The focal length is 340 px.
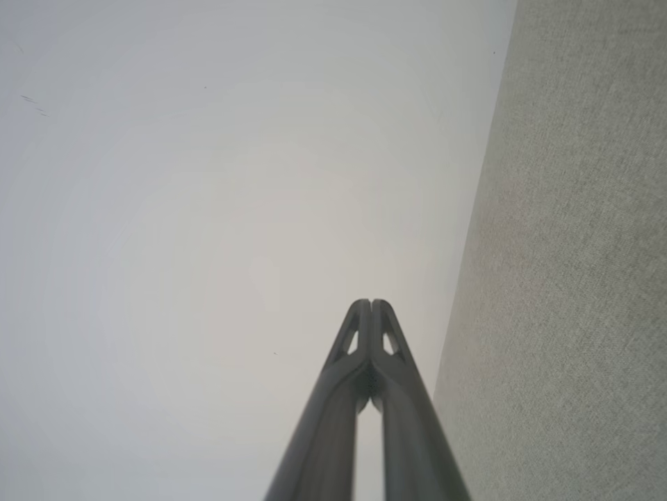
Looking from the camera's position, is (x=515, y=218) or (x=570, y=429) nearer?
(x=570, y=429)

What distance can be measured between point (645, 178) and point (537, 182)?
92 mm

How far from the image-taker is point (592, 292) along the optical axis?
0.549 ft

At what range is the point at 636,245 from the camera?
0.139 metres

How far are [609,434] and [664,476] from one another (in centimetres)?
3.1

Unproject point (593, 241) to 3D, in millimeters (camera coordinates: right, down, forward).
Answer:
(137, -5, 167)

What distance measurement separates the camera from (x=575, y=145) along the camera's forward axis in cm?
18.2

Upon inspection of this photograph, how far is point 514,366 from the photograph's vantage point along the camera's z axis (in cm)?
25.4

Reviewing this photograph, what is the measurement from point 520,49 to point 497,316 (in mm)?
226

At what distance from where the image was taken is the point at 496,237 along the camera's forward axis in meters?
0.297

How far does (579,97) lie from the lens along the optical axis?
0.180m

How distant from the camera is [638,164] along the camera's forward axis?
0.450 ft

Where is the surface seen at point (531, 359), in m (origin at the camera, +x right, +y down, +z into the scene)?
(0.140, 0.077, 0.228)

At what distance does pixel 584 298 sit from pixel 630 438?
0.227ft

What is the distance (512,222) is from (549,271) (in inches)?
2.60

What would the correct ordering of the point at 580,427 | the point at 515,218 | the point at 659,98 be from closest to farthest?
the point at 659,98 → the point at 580,427 → the point at 515,218

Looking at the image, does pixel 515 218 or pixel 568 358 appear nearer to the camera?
pixel 568 358

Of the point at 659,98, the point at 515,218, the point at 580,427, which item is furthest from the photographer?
the point at 515,218

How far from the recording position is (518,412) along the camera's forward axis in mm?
249

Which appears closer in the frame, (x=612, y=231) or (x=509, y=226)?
(x=612, y=231)

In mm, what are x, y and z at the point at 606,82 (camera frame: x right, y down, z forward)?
(139, -86, 158)

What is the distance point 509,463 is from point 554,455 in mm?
75

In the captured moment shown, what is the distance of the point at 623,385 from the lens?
14.6cm
